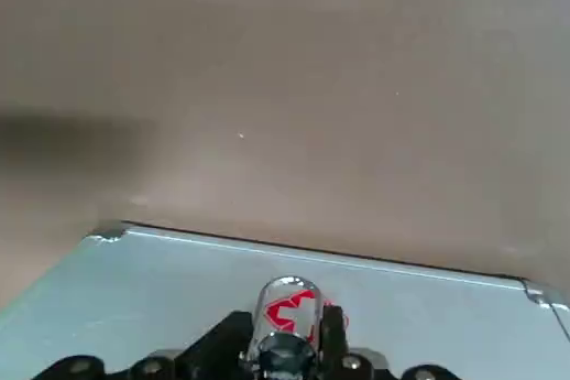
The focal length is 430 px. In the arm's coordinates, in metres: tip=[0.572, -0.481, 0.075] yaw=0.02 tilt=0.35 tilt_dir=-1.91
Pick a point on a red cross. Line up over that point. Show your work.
Red cross: at (288, 313)
Spot straight below the gripper: (287, 320)
Error right in the picture ≈ 0.000 m
Error up in the picture ≈ 0.001 m
Picture right, in the arm's axes = (cos(yaw), sin(yaw)) = (cos(0.02), sin(0.02)) = (1.000, 0.020)
Picture up, in the arm's axes = (-sin(yaw), cos(yaw)) = (-0.020, 1.000)
Move = error right · picture right + error up · picture up = 0.000 · (1.000, 0.020) + 0.001 · (-0.020, 1.000) = (0.000, 0.001) m
New position = tip + move = (0.572, -0.481) + (0.000, 0.001) = (0.572, -0.480) m
Distance to move = √(0.000² + 0.001²) = 0.001 m
Already lined up (within 0.02 m)? 0.001 < 0.02, so yes
